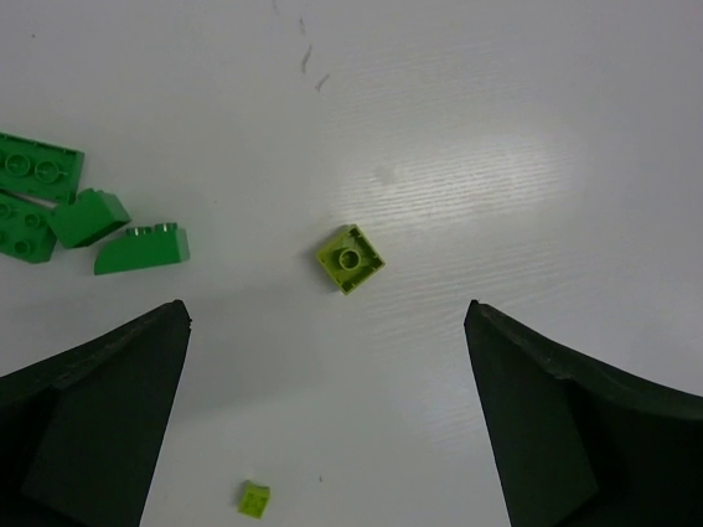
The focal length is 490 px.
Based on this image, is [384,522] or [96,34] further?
[384,522]

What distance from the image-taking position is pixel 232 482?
318mm

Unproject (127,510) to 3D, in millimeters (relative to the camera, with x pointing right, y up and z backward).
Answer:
(-51, -56, -109)

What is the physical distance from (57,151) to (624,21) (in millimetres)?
381

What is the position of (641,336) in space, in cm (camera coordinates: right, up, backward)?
(21.2, -5.3, -35.5)

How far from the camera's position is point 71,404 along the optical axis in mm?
87

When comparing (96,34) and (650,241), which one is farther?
(650,241)

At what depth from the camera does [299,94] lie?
304 mm

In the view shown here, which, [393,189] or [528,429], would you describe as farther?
[393,189]

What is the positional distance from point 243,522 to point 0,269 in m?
0.220

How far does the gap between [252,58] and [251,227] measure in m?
0.105

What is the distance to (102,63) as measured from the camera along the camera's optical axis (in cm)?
28.5

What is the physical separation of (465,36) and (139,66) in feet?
0.683

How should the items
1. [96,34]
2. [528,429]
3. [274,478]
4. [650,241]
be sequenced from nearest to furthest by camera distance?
[528,429], [96,34], [274,478], [650,241]

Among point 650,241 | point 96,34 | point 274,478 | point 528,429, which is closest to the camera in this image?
point 528,429

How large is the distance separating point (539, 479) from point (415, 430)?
24.9cm

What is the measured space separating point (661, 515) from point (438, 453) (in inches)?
11.50

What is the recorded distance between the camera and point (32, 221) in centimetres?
27.0

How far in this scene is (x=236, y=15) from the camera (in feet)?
0.965

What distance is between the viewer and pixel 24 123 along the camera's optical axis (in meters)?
0.281

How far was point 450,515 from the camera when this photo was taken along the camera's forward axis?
344 millimetres

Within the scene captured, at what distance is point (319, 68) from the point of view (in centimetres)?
30.5

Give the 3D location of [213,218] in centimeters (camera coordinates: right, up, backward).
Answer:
(-8.6, 2.8, -30.3)
